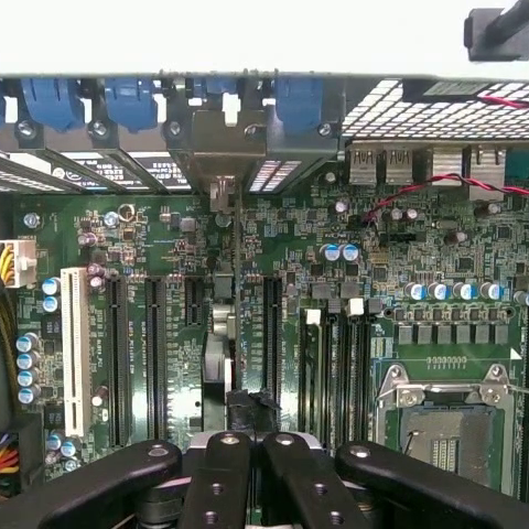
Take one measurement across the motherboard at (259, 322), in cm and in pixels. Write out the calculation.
Real span ~ 27.3 cm
Edges: (17, 314), (526, 332)
Apparent span = sqrt((526 - 17)**2 + (332 - 314)**2) = 509 px
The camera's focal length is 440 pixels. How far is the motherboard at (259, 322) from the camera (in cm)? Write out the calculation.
Depth = focal length * real span / apparent span = 440 * 27.3 / 509 = 23.6 cm
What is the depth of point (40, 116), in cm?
10.7
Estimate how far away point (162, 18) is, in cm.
7.6
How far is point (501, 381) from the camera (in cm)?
23.4
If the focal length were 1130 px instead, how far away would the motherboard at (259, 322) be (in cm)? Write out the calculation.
Depth = focal length * real span / apparent span = 1130 * 27.3 / 509 = 60.6 cm
